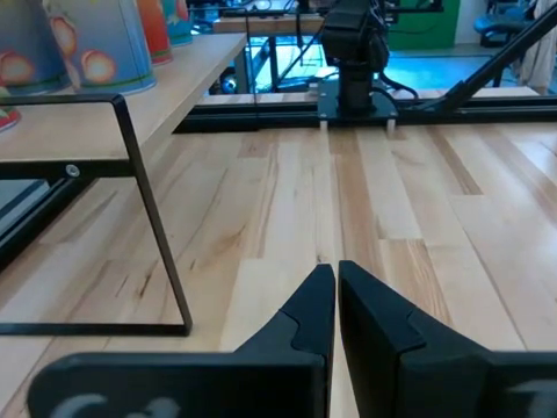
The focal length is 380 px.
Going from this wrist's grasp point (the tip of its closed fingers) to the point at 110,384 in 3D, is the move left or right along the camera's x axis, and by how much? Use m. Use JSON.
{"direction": "left", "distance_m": 0.032}

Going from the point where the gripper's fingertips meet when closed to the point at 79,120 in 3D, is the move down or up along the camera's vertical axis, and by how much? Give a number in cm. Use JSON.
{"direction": "up", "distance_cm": 8.1}

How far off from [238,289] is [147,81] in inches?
7.44

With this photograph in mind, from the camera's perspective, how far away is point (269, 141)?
583 millimetres

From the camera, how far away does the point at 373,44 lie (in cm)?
53.7

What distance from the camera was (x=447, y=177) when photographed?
45.9 cm

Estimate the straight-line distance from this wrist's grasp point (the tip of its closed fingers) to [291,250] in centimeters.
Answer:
25.6

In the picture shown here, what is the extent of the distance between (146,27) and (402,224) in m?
0.319

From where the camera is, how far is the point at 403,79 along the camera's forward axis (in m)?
3.204

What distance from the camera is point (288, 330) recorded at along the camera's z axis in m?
0.066

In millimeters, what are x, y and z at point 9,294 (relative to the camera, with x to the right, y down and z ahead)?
(-237, 75, 341)

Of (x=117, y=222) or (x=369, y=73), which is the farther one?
(x=369, y=73)

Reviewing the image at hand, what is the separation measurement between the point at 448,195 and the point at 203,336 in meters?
0.310

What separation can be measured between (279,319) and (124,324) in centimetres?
27.2

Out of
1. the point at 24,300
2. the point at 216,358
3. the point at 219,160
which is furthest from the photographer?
the point at 219,160

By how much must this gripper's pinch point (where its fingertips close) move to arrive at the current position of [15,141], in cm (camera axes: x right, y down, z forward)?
(-17.9, -6.3, 13.2)

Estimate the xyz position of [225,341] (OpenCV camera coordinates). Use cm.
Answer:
(-3.9, 9.9, 28.2)

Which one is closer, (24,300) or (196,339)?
(196,339)

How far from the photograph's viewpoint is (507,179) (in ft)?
1.468

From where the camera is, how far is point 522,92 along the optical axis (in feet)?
2.226

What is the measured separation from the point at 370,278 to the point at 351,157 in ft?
1.456

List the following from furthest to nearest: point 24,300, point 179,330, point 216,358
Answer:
1. point 24,300
2. point 179,330
3. point 216,358

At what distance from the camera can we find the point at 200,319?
0.301 m

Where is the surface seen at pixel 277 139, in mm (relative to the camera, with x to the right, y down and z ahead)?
(0, -107, 585)

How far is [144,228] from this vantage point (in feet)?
1.347

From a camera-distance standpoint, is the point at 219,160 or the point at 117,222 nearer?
the point at 117,222

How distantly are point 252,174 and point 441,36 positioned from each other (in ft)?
14.191
